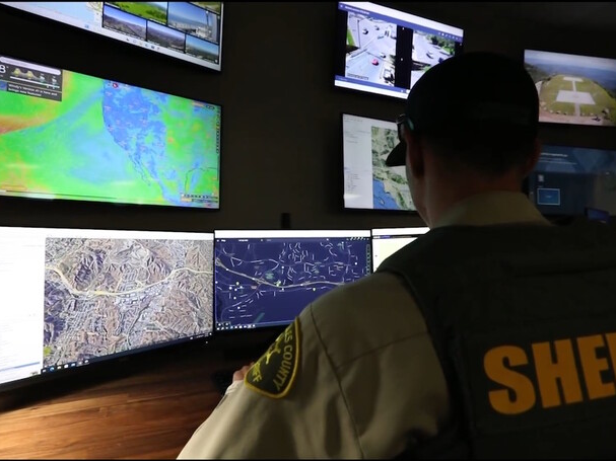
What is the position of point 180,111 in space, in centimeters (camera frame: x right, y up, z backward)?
(-42, 40, -139)

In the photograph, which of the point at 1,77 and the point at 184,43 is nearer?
the point at 1,77

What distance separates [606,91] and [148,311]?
101 inches

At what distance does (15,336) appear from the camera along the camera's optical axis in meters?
0.93

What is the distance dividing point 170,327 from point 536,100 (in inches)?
41.6

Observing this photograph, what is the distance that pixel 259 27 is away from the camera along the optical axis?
4.98ft

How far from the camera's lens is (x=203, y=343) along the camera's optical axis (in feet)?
4.14

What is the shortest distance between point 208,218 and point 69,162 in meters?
0.46

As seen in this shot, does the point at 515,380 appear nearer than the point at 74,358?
Yes

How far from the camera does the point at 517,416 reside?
50 cm

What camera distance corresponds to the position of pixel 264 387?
1.86 feet

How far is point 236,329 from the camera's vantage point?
132cm

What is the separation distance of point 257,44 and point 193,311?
99cm

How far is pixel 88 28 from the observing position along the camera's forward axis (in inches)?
47.7

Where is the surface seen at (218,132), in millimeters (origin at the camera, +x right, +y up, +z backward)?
(-315, 350, -1468)

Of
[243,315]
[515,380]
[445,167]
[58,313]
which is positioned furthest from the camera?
[243,315]

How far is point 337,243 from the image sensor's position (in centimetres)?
148

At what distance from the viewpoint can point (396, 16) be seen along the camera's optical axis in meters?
1.71

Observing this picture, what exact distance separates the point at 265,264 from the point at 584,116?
2.01 m

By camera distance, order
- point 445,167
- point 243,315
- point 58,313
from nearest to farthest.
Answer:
point 445,167, point 58,313, point 243,315

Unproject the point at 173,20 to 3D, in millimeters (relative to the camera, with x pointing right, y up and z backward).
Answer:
(-431, 675, -1335)

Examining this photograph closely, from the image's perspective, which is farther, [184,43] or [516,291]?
[184,43]

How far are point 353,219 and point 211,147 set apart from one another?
2.13 ft
